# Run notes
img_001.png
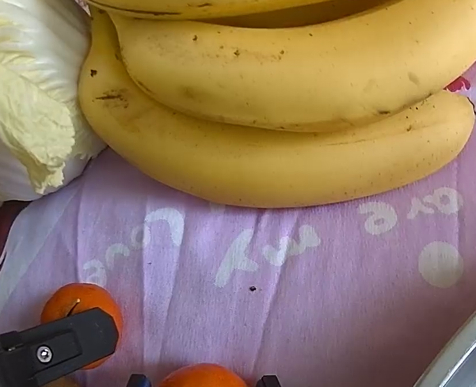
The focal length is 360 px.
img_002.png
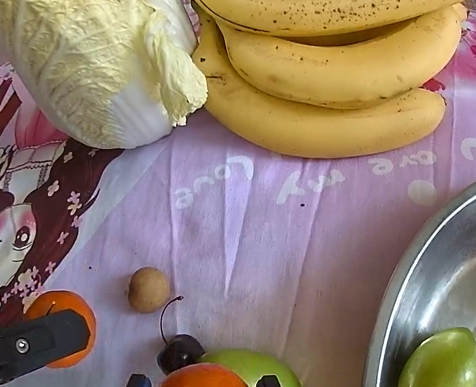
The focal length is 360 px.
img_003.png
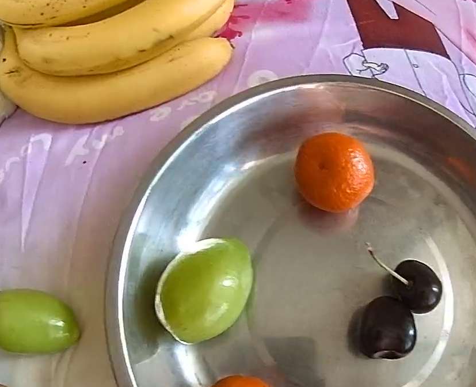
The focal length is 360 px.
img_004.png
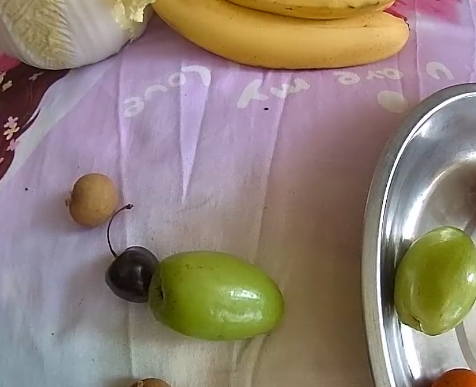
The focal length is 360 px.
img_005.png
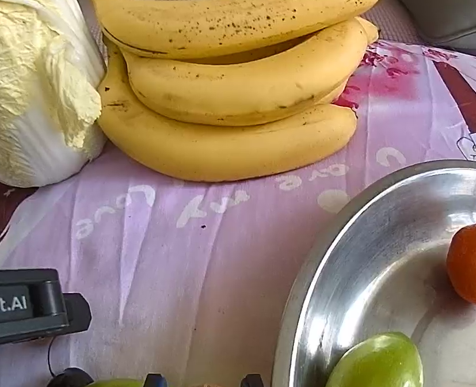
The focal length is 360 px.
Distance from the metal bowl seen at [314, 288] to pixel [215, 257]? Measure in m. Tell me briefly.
Estimated: 0.065 m.
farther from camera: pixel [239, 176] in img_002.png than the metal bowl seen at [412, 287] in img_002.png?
yes
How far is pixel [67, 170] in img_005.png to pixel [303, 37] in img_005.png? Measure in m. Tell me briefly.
Roughly 0.182 m.
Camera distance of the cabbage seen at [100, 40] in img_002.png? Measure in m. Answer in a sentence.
It's 0.154 m away.
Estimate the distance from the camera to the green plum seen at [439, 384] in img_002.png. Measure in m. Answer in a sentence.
It's roughly 0.123 m from the lens.
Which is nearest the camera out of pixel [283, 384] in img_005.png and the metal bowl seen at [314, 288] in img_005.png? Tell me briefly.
Pixel [283, 384] in img_005.png, I think.
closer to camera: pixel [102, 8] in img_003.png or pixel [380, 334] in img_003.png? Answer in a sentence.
That's pixel [380, 334] in img_003.png.
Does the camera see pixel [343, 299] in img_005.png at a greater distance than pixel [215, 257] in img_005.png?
no
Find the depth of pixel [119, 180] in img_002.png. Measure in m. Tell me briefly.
Maybe 0.255 m.
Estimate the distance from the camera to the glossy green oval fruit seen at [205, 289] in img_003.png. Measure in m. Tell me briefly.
Looks like 0.143 m.
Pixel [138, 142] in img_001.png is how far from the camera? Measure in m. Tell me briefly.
Roughly 0.136 m.
